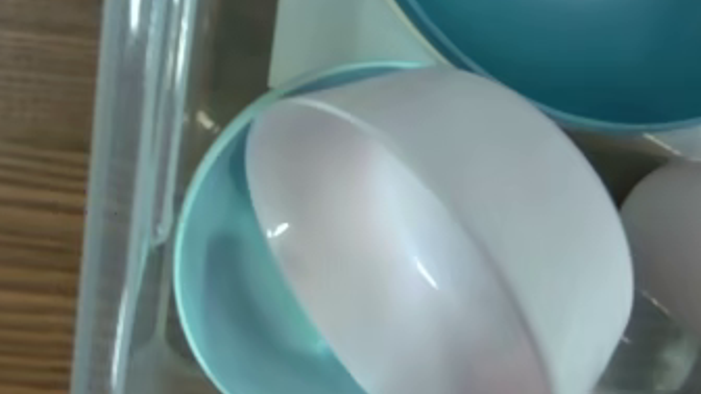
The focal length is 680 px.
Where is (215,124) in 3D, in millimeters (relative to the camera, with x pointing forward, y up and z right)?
(241, 26, -48)

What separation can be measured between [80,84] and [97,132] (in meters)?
0.017

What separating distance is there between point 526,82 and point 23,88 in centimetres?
16.4

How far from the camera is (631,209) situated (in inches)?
10.95

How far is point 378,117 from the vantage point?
0.151 metres

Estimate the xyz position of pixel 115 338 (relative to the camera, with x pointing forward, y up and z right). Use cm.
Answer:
(25.1, -5.4, -8.9)

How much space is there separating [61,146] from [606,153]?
0.683 ft

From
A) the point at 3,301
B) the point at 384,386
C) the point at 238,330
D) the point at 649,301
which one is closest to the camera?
the point at 384,386

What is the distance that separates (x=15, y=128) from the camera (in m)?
0.227

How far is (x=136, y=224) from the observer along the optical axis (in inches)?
9.53

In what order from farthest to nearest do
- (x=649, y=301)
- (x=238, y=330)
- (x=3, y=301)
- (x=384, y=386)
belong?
(x=649, y=301) > (x=3, y=301) > (x=238, y=330) > (x=384, y=386)

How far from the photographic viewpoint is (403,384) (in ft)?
0.622

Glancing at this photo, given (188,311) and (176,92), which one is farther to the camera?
(176,92)

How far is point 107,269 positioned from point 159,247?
0.021 m

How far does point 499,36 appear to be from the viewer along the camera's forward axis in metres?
0.224

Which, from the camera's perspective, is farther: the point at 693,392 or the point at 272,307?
the point at 693,392

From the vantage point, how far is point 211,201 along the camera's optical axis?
20.3 cm

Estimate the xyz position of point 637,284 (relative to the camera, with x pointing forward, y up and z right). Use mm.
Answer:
(281, -36, 117)

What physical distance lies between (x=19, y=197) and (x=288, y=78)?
0.103m

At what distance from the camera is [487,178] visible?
14.5 centimetres

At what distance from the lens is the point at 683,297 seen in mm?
241

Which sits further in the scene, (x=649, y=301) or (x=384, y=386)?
(x=649, y=301)
